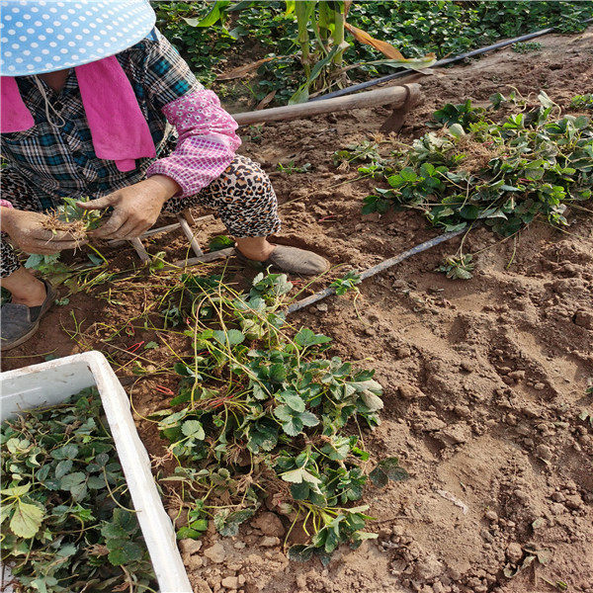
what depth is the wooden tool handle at 2.25 meters
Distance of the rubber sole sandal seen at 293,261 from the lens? 1.94 meters
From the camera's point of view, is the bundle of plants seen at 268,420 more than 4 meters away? no
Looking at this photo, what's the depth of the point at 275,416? 1.59 meters
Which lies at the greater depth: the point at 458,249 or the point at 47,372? the point at 458,249
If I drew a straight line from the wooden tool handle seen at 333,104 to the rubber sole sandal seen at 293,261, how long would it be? 0.57 meters
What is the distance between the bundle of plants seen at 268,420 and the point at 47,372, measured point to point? 0.45 meters
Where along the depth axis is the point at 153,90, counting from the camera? 1.69 meters
